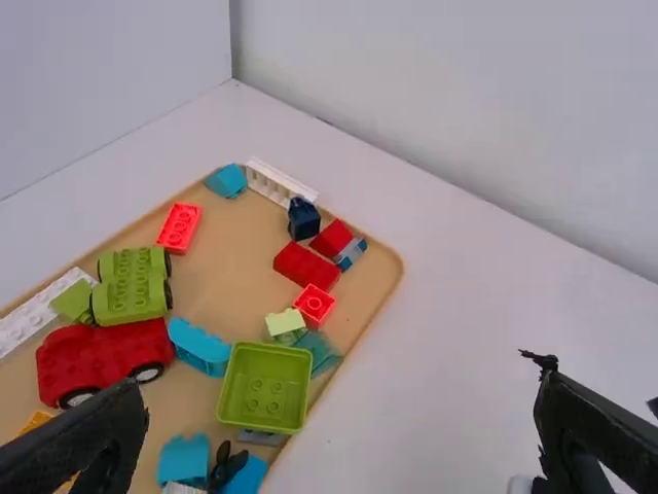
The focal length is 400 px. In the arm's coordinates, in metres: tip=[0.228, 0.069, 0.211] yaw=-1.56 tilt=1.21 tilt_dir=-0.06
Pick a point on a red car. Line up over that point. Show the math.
Red car: pixel (83, 359)
Going straight down, the gripper lands: below the picture
Offset right in the picture ≈ -0.162 m
Offset up in the picture ≈ 0.109 m
Picture right, in the arm's axes = (cos(yaw), sin(yaw)) = (cos(-1.56), sin(-1.56)) = (0.011, -1.000)
Picture up, in the arm's axes = (-sin(yaw), cos(yaw)) = (1.000, 0.011)
Move = offset right × picture right + offset up × picture up = -0.162 × (0.011, -1.000) + 0.109 × (1.000, 0.011) = (0.107, 0.163) m
Goal = tip + move = (0.228, 0.069) + (0.107, 0.163) = (0.335, 0.232) m
Distance to move = √(0.107² + 0.163²) = 0.195 m
Lined up to begin with (within 0.02 m)? 0.195 ≥ 0.02, so no
